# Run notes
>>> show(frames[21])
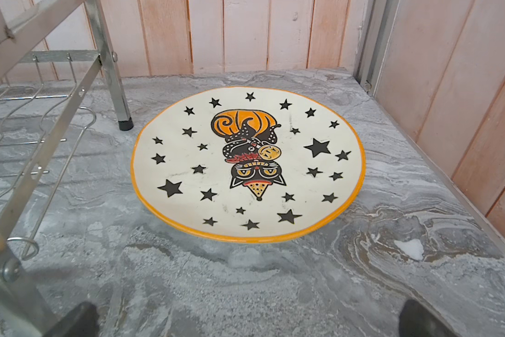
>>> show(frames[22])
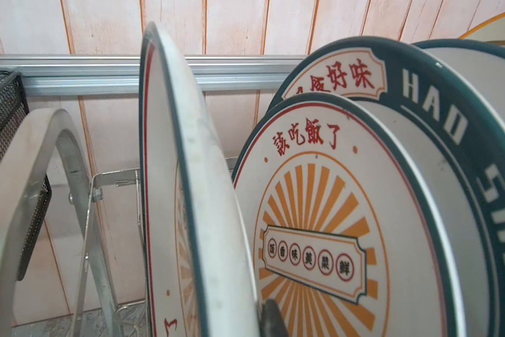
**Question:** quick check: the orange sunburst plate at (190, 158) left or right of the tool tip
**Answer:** left

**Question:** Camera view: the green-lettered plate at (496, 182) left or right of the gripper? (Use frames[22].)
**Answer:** right

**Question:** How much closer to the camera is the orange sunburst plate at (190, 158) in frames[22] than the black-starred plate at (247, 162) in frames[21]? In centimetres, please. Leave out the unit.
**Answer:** 23.6

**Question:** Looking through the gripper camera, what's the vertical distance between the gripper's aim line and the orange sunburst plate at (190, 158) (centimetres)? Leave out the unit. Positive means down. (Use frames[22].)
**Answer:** -5.2

